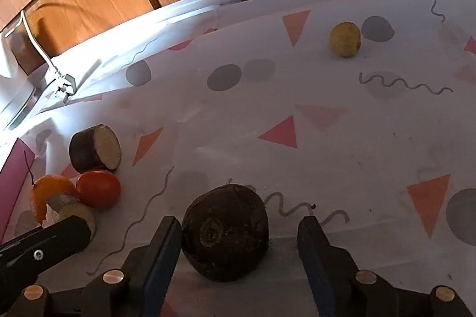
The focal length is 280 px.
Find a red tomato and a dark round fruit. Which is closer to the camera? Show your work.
Red tomato: at (98, 188), depth ~ 16.5 cm
Dark round fruit: at (226, 223), depth ~ 11.0 cm
Depths: 11.0 < 16.5
Closer to the camera: dark round fruit
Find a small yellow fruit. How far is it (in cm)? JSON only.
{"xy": [345, 39], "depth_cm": 19.1}
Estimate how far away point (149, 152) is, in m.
0.20
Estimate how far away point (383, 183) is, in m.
0.13
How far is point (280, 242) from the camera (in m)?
0.12
